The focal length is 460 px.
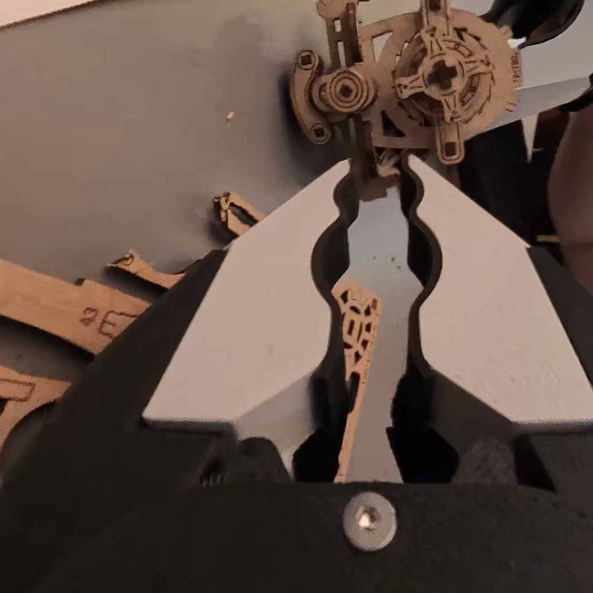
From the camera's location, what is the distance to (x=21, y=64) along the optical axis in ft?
0.31

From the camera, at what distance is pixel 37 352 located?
0.350ft

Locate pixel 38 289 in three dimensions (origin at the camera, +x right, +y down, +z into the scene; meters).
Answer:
(-0.047, -0.004, 0.100)

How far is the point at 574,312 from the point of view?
0.07 metres

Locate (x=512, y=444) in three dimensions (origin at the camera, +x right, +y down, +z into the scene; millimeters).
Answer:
(30, 19, 63)

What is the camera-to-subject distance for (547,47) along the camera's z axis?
0.13 meters

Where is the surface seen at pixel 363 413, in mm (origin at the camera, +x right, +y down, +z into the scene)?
(31, 45, 202)

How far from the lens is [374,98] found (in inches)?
5.11

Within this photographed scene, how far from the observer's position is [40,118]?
3.90 inches

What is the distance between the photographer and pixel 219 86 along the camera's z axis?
5.09 inches

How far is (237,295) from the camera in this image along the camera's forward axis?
0.295ft

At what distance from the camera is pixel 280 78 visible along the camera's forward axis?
146mm
